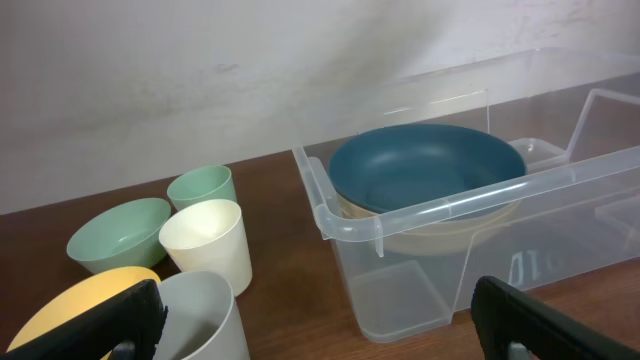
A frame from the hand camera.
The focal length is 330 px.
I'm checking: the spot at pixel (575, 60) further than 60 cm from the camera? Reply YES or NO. NO
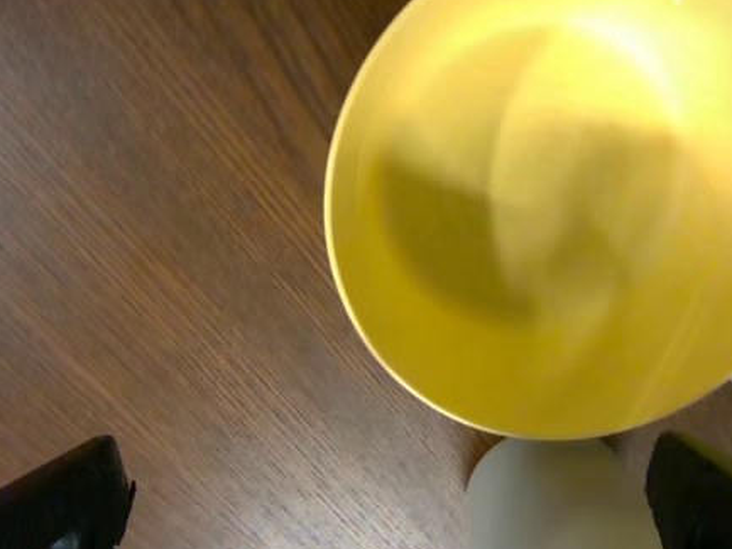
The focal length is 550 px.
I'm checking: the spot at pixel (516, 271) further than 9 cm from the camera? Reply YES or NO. YES
